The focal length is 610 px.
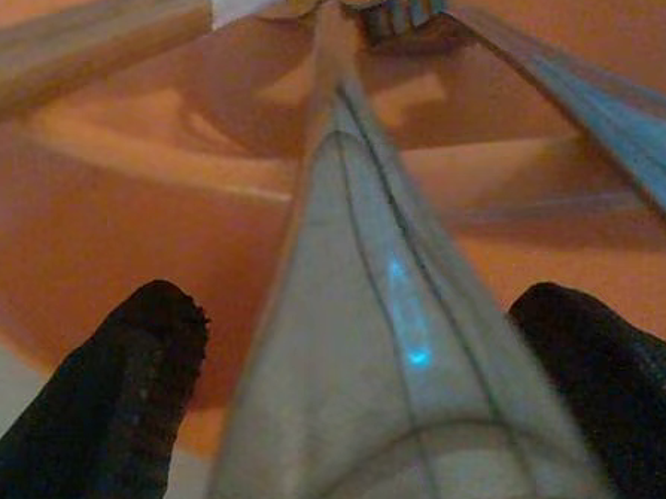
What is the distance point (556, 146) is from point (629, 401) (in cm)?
3.4

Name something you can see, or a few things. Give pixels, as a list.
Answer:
- spoon handle (395,411)

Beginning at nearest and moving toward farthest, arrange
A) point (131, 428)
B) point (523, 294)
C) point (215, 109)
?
1. point (131, 428)
2. point (523, 294)
3. point (215, 109)

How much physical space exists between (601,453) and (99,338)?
0.214ft

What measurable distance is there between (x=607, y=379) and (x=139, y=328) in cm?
6.2

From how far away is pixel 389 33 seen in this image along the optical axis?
0.152 metres

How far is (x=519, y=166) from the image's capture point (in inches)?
3.31

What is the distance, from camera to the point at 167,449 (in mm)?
80

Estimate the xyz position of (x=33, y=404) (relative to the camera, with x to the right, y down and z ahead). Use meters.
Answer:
(-0.035, 0.018, 0.068)

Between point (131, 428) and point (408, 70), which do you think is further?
point (408, 70)

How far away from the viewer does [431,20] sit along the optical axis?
153mm

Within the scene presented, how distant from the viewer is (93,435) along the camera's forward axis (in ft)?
0.208

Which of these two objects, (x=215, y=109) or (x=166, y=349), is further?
(x=215, y=109)

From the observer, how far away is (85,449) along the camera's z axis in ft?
0.204

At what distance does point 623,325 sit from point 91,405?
2.71 inches

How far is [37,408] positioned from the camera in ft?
0.217

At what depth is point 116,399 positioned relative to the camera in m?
0.068

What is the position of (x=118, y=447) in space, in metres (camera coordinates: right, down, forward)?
(-0.024, 0.022, 0.065)
